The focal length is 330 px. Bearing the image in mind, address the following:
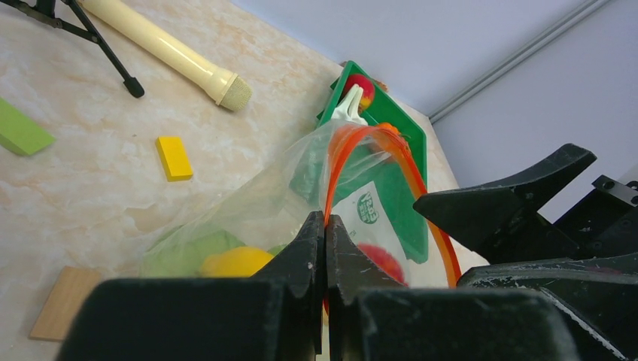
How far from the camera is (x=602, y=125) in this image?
2.379 feet

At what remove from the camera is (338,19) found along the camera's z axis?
2.337 ft

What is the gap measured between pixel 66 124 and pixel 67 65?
76 millimetres

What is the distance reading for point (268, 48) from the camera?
610mm

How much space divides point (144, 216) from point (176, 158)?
2.87 inches

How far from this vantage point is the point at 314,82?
2.166ft

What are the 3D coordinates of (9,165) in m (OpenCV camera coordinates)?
(-0.258, -0.012, 0.263)

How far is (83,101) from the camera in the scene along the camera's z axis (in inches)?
12.96

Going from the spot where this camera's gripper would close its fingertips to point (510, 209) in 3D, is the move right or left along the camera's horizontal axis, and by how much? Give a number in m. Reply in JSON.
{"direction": "right", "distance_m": 0.128}

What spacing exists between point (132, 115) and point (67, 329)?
0.726 ft

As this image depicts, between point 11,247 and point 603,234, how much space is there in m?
0.402

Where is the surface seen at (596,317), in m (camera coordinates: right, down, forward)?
(0.118, 0.059, 0.140)

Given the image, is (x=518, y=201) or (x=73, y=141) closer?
(x=518, y=201)

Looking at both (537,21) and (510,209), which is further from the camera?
(537,21)

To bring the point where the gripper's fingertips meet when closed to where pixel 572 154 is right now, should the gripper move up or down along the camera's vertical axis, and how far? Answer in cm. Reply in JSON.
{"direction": "up", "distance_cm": 3.7}

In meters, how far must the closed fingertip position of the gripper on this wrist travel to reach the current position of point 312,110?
0.480

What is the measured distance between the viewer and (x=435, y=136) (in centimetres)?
98.3

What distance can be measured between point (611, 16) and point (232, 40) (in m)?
0.865

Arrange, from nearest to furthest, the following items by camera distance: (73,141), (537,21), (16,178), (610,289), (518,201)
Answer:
(610,289) → (518,201) → (16,178) → (73,141) → (537,21)

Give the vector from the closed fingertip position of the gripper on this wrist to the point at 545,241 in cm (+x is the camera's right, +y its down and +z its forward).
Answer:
(14.7, 2.1, 6.4)

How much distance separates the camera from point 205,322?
31 millimetres

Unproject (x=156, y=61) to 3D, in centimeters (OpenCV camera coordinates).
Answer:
(-21.7, -15.5, 41.8)

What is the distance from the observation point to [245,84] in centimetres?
44.2

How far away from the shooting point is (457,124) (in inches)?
39.50

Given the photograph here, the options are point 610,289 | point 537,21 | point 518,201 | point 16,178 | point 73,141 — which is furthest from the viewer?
point 537,21

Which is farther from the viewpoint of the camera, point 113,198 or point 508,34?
point 508,34

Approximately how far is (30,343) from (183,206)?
15.8cm
